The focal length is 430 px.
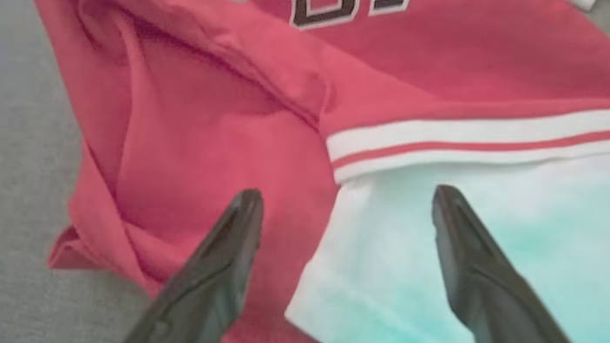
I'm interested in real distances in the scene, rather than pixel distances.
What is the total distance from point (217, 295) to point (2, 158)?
156mm

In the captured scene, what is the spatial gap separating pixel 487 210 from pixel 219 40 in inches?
4.41

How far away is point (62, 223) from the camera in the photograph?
17.1 cm

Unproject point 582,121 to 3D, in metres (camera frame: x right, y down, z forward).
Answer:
(0.091, -0.016, 0.132)

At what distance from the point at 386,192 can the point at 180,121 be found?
0.08 meters

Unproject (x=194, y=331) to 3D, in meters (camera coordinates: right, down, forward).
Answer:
(-0.018, 0.027, 0.074)

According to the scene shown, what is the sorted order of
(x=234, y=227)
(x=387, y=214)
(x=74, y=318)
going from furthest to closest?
(x=74, y=318) → (x=387, y=214) → (x=234, y=227)

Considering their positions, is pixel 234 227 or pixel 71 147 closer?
pixel 234 227

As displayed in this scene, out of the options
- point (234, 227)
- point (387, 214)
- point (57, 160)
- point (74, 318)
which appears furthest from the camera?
point (57, 160)

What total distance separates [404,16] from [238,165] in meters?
0.09

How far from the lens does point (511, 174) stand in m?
0.13

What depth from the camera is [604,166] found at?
122 mm

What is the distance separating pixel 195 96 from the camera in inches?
6.59

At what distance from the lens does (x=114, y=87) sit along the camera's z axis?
0.16 m

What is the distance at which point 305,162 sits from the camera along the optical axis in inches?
5.90

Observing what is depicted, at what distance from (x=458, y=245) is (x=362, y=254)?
0.04 meters

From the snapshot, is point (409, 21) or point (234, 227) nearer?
point (234, 227)

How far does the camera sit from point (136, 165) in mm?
150

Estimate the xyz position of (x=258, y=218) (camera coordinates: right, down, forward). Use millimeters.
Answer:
(-11, 12, 105)

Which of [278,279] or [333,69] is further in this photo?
[333,69]

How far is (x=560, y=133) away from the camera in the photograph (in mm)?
131

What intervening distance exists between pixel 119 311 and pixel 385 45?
0.14 m

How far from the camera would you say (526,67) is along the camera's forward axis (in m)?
0.15
